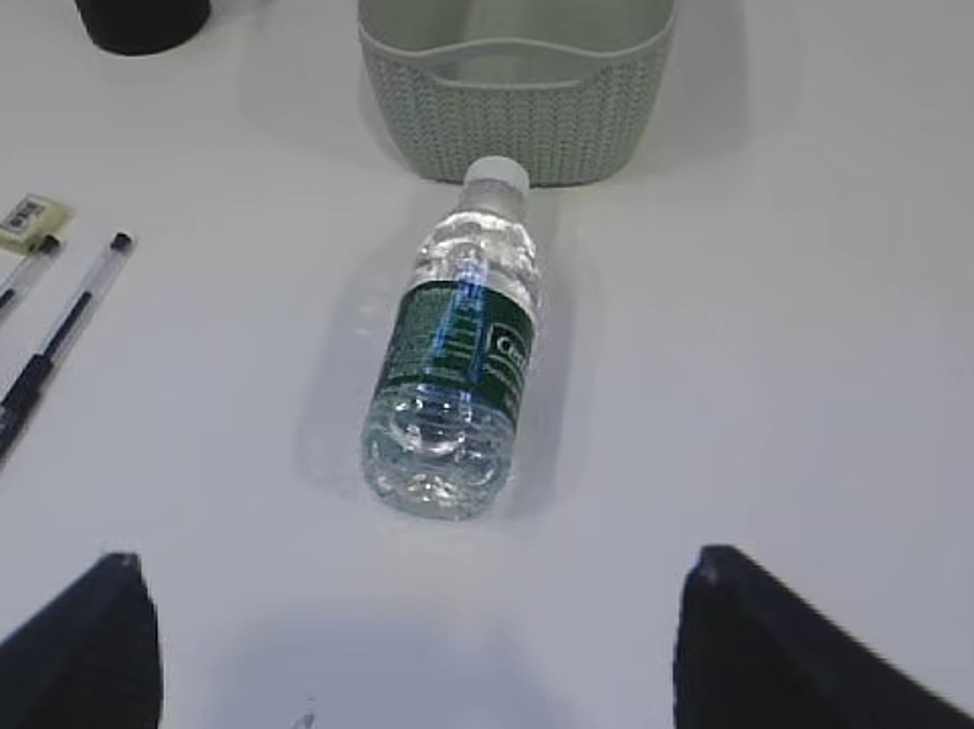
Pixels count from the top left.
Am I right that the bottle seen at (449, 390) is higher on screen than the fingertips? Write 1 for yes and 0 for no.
1.
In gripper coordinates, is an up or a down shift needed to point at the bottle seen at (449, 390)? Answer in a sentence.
For pointing at the bottle seen at (449, 390), the required vertical shift in the gripper frame is down.
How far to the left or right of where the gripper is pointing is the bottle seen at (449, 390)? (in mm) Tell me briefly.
Best guess: 19 mm right.
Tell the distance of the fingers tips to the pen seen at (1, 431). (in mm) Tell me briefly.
approx 379 mm
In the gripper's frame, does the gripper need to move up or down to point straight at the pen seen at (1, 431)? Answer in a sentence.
For pointing at the pen seen at (1, 431), the required vertical shift in the gripper frame is down.
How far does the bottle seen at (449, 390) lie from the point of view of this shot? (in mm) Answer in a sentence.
It's roughly 381 mm from the lens.
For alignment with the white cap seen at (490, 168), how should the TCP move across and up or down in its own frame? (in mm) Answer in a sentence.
Move the gripper 45 mm right and 33 mm down.
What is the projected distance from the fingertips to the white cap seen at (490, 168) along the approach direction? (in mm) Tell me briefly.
About 366 mm along the axis.
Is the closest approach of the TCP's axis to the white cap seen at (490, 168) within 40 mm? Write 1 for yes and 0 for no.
0
